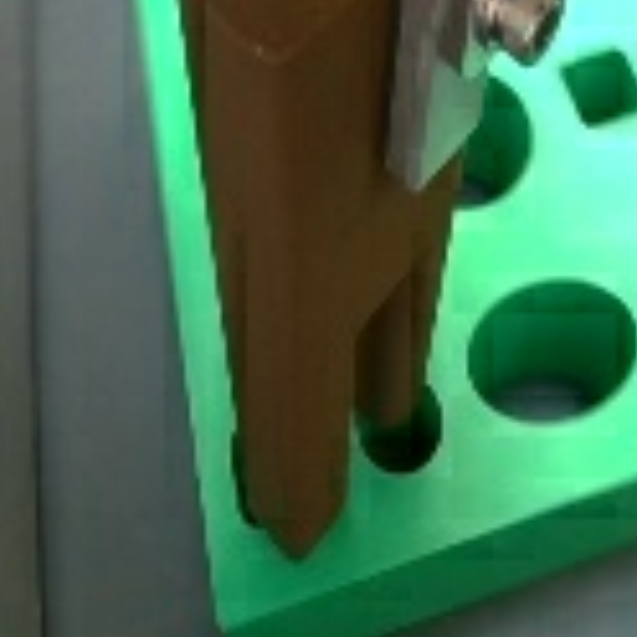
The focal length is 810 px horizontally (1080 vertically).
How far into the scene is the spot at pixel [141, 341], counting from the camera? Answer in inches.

approximately 13.2 in

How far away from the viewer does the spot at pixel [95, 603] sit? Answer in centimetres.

approximately 29.3 cm

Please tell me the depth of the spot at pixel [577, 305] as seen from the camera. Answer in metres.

approximately 0.278 m

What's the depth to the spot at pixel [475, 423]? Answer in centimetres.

approximately 25.4 cm

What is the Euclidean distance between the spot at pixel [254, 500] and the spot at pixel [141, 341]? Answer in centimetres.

approximately 12.6 cm

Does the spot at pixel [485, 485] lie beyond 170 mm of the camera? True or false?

true

